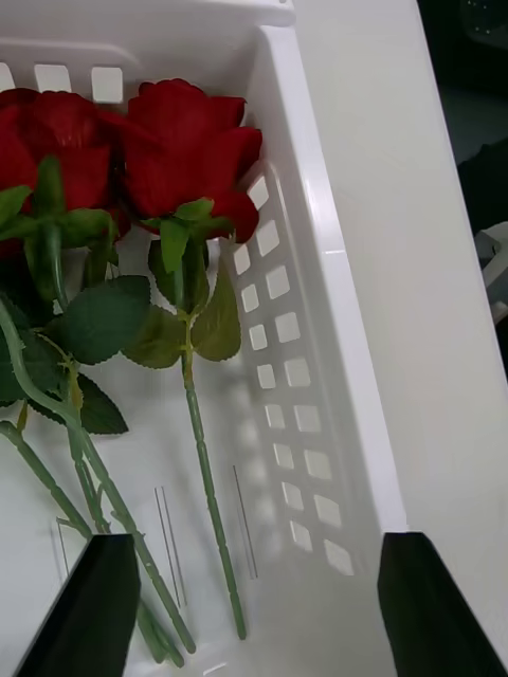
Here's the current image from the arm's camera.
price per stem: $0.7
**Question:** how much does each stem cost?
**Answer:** $0.7 per stem

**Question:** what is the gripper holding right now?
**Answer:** nothing, it looks empty

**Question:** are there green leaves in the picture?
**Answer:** yes, there are green leaves on the stems.

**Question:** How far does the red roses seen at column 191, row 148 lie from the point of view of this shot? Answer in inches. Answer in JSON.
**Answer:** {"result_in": 7.3}

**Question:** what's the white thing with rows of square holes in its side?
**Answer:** a plastic basket

